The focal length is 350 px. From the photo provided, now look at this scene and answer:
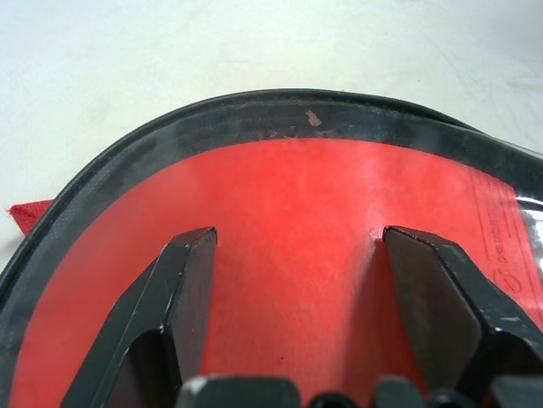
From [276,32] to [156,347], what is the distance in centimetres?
17.5

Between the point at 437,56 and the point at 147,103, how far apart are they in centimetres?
14.3

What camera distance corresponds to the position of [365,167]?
4.96 inches

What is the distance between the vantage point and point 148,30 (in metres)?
0.191

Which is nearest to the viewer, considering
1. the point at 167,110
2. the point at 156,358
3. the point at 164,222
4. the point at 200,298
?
the point at 156,358

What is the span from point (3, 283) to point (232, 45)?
0.480 ft

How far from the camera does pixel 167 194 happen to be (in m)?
0.121

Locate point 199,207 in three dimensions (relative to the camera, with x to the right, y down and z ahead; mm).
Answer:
(-25, 1, 119)

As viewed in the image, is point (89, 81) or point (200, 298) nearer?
point (200, 298)

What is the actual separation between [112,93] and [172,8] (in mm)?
78

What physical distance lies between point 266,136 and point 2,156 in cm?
10.5

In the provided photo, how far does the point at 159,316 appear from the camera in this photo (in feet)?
0.204

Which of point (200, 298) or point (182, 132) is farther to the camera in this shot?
point (182, 132)

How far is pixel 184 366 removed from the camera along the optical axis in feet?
0.219

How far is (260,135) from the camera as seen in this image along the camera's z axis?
0.135 meters

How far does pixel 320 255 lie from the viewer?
10.7 cm

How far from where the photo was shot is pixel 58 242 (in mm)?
107

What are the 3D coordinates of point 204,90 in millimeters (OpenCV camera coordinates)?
(-31, -53, 162)

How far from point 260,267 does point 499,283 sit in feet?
0.230

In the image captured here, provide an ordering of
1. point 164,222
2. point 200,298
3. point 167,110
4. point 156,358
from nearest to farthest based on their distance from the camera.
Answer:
1. point 156,358
2. point 200,298
3. point 164,222
4. point 167,110

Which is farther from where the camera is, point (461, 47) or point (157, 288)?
point (461, 47)

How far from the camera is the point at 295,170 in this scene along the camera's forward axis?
0.127 metres

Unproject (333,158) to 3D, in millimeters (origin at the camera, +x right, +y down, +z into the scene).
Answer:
(23, -17, 129)
